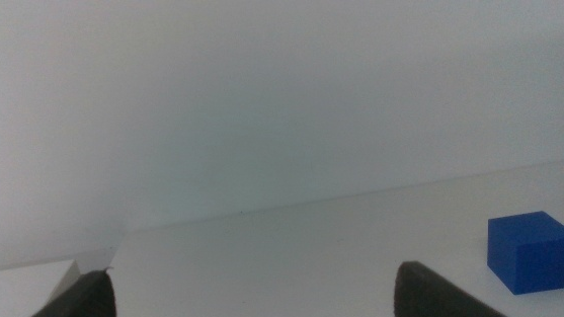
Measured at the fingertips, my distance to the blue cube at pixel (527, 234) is 36.3 cm.
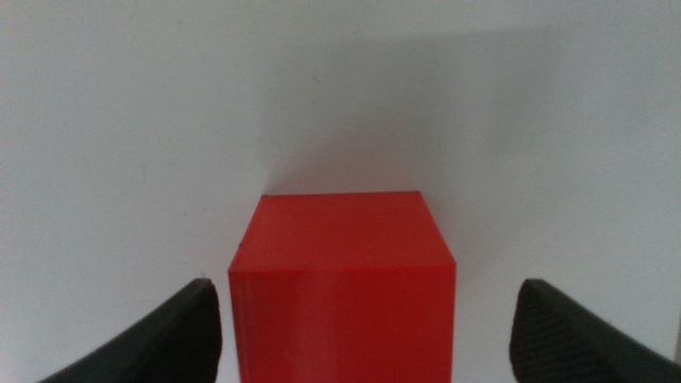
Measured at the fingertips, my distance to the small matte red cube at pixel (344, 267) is 2.3 cm.
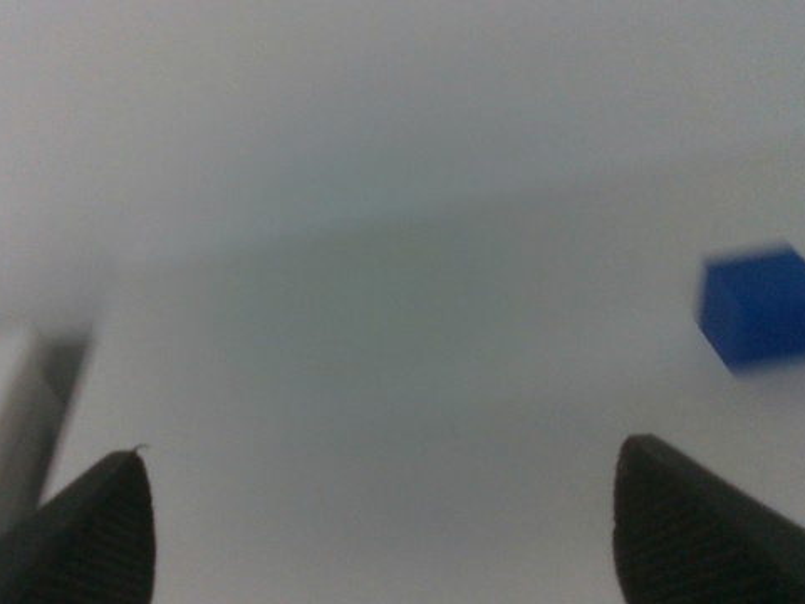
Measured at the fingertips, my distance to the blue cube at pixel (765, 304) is 33.1 cm.
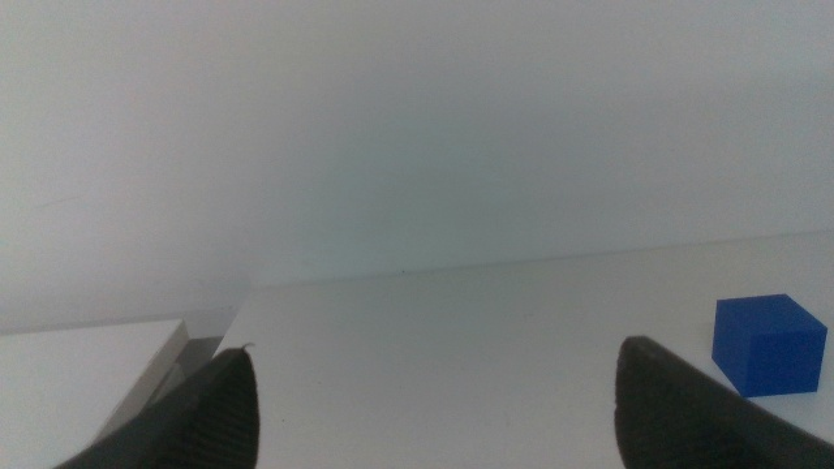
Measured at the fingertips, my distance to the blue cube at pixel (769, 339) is 35.2 cm.
